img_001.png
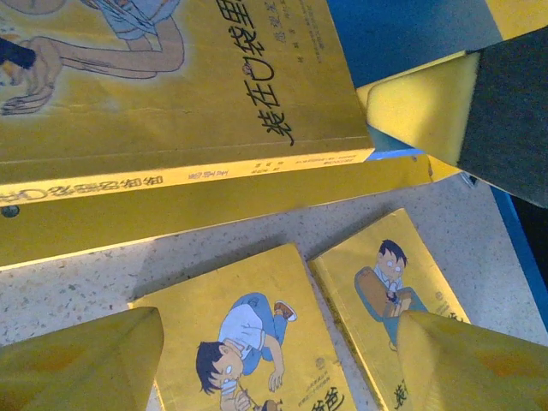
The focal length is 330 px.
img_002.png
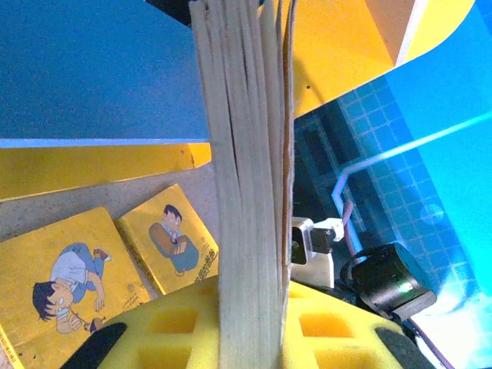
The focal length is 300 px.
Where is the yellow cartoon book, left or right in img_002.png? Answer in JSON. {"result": "left"}
